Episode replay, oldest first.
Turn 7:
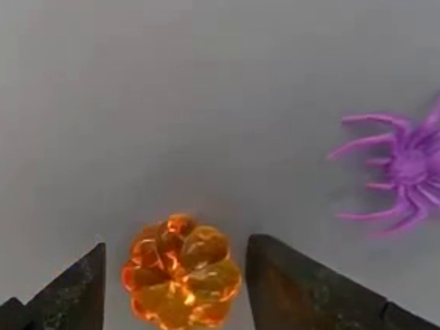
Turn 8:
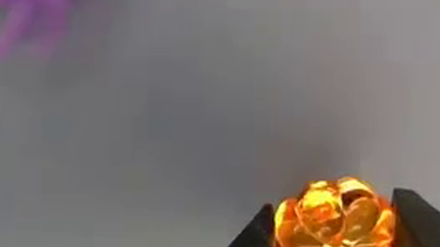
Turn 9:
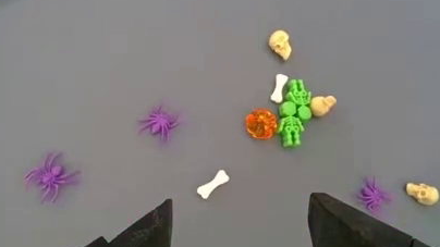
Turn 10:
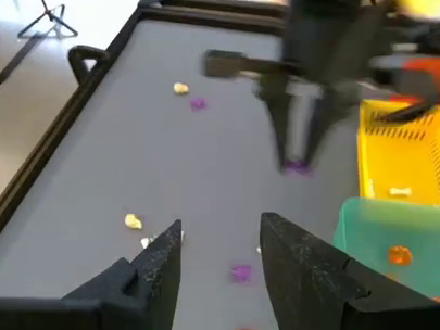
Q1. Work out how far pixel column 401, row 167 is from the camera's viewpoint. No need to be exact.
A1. Approx. 48 cm.

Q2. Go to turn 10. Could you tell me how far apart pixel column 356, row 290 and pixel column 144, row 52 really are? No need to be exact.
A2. Approx. 63 cm.

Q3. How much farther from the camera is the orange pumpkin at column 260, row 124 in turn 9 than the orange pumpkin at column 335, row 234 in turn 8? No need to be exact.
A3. 17 cm.

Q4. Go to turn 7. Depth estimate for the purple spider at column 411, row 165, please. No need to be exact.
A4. Approx. 10 cm.

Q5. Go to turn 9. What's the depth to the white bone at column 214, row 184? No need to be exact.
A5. Approx. 25 cm.

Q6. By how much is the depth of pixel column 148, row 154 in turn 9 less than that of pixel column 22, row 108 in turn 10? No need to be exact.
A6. 151 cm.

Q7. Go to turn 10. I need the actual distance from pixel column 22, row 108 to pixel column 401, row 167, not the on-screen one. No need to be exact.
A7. Approx. 183 cm.

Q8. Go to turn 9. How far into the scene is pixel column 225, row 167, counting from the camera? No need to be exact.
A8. Approx. 26 cm.

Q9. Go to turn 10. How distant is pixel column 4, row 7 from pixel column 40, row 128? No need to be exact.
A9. Approx. 131 cm.

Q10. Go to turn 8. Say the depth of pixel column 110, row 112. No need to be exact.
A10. Approx. 10 cm.

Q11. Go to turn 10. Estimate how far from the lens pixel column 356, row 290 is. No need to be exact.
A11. Approx. 6 cm.

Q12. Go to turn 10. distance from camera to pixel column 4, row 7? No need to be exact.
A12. Approx. 234 cm.

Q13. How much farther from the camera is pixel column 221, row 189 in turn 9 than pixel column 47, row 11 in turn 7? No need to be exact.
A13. 15 cm.

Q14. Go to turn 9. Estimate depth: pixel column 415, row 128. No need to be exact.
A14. Approx. 32 cm.

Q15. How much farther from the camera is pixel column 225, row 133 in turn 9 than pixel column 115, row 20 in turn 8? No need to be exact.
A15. 17 cm.

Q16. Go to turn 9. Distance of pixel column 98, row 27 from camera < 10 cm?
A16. No.

